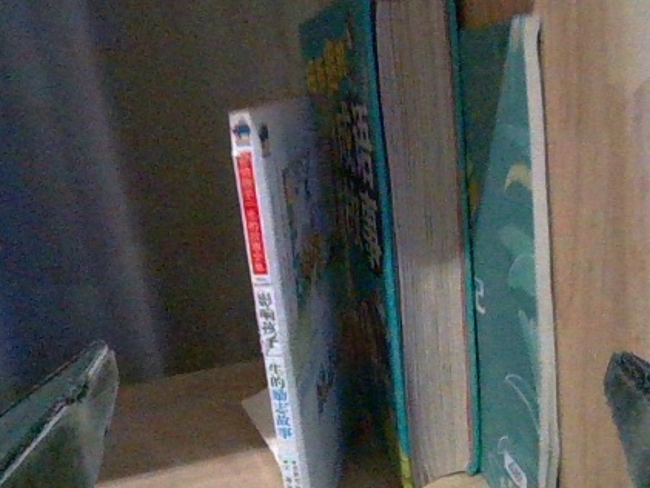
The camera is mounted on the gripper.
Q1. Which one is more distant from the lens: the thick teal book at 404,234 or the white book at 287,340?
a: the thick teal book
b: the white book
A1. a

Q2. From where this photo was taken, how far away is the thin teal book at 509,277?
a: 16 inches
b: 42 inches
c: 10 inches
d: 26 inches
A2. c

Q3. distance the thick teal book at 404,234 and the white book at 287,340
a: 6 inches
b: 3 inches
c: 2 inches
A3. b

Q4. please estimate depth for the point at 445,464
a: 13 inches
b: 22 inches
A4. a

